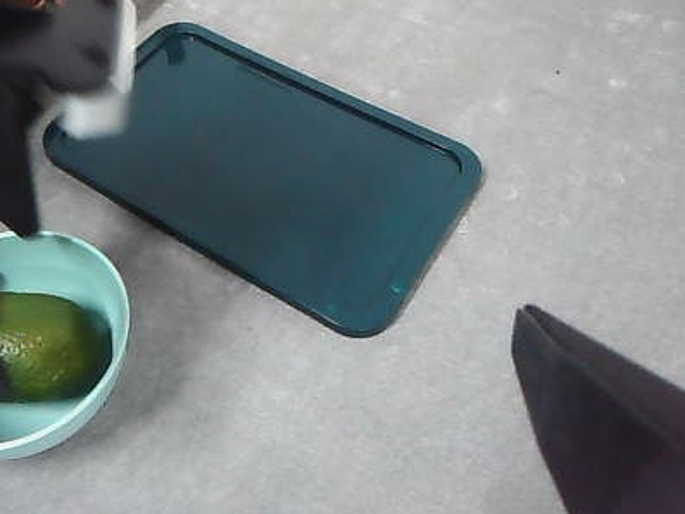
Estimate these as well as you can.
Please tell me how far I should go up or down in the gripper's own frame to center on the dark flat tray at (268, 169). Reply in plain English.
In the gripper's frame, the vertical correction needed to align with the dark flat tray at (268, 169) is 13.0 centimetres down.
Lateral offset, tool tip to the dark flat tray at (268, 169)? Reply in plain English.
The lateral offset of the dark flat tray at (268, 169) from the gripper fingertips is 1.3 centimetres to the right.
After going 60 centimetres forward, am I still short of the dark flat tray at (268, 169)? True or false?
False.
